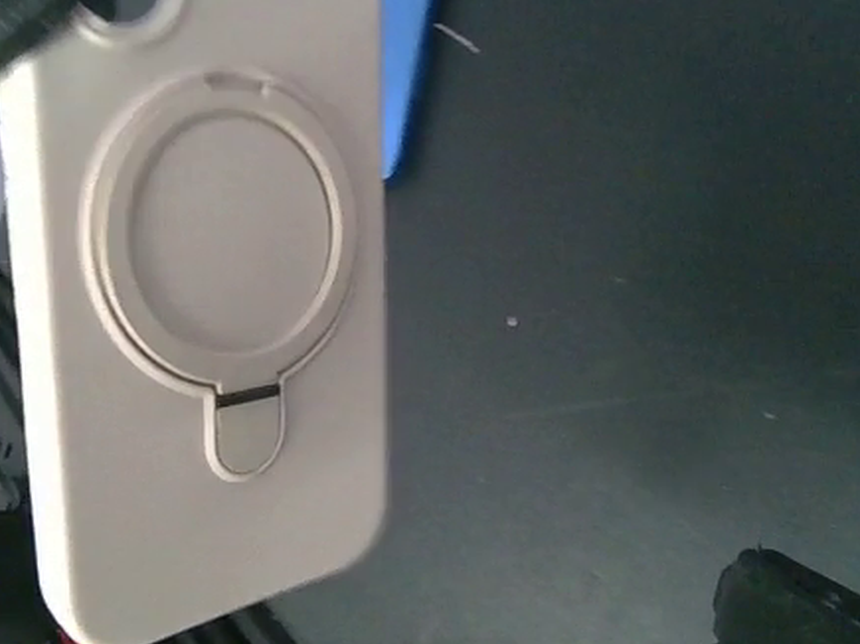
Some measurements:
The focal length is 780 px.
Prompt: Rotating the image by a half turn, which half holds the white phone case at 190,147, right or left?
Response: right

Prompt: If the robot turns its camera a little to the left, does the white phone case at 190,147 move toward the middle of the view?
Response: yes

